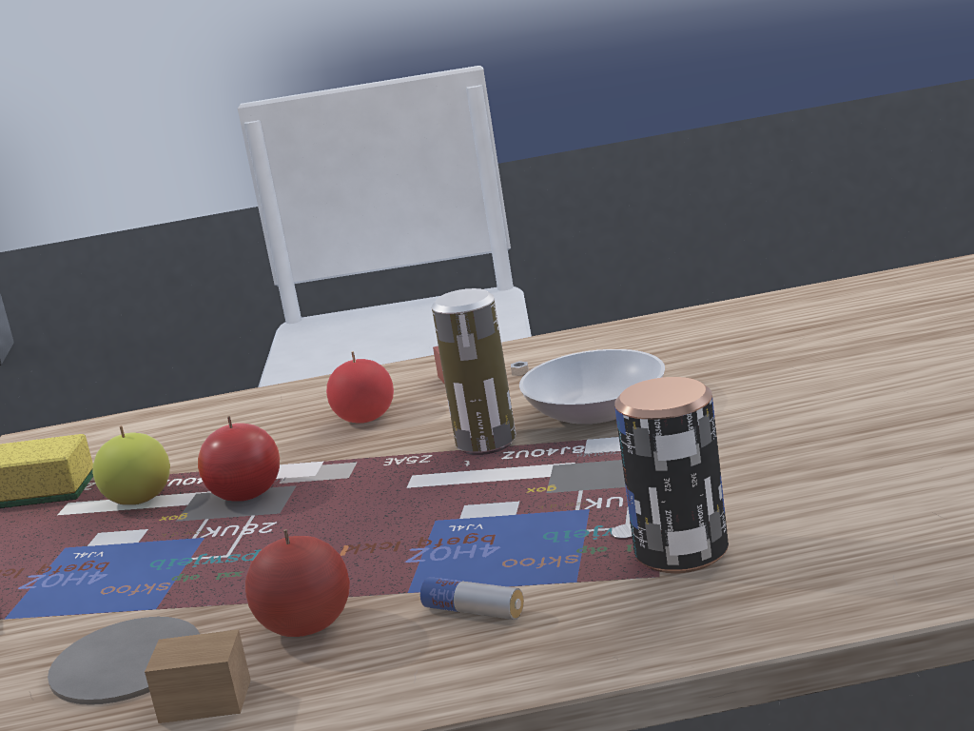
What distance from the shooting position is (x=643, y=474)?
99.2 cm

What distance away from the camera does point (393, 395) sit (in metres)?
1.369

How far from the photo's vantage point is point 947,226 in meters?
4.102

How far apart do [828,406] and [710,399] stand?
290mm

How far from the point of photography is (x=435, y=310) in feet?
4.012

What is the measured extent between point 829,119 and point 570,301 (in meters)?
2.056

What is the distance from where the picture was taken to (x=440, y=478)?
122.5 cm

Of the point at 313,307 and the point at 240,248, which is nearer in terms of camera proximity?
the point at 313,307

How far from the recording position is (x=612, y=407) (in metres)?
1.246

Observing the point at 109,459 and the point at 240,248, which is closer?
the point at 109,459

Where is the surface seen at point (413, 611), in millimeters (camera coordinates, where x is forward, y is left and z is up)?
(1022, 51, -170)

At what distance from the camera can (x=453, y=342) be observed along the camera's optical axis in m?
1.221

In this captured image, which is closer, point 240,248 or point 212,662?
point 212,662

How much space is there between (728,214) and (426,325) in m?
2.266

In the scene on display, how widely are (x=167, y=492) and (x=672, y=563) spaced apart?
49.0 centimetres

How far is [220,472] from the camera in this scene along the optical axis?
47.63 inches

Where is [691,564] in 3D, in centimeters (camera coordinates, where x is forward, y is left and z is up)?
(100.7, -13.9, -13.6)
